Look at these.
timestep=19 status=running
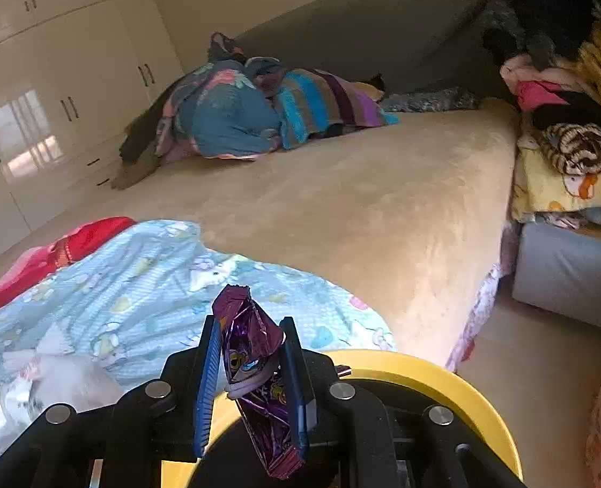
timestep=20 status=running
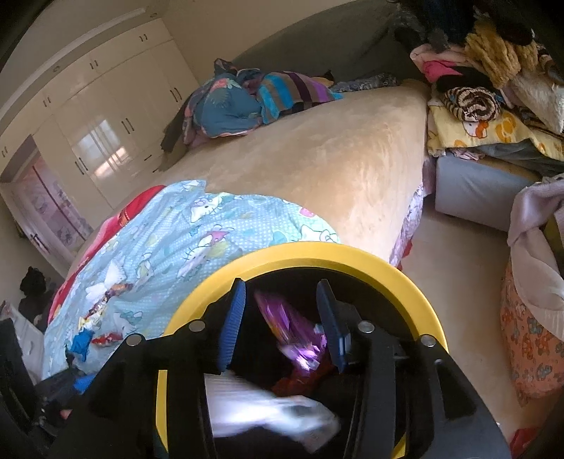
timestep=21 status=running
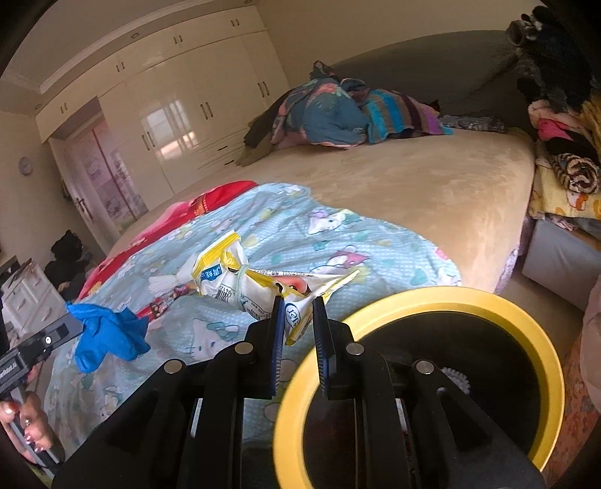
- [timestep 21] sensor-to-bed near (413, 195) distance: 0.47 m
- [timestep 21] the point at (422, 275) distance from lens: 0.29 m
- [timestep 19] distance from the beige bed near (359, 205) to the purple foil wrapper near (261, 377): 0.52 m
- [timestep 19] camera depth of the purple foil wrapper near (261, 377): 0.11 m
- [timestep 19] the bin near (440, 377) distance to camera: 0.23 m
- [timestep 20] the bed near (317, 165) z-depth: 0.43 m
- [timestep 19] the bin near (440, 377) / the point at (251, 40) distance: 2.20 m
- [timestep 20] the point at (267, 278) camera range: 0.24 m
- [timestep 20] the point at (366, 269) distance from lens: 0.18 m
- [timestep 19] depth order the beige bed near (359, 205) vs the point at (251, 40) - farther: The point at (251, 40)
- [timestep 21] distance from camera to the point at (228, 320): 0.31 m
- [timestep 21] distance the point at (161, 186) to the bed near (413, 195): 2.82 m
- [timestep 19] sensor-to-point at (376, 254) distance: 0.47 m
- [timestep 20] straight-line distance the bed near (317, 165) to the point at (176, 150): 1.45 m
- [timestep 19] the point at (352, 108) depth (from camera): 1.04 m
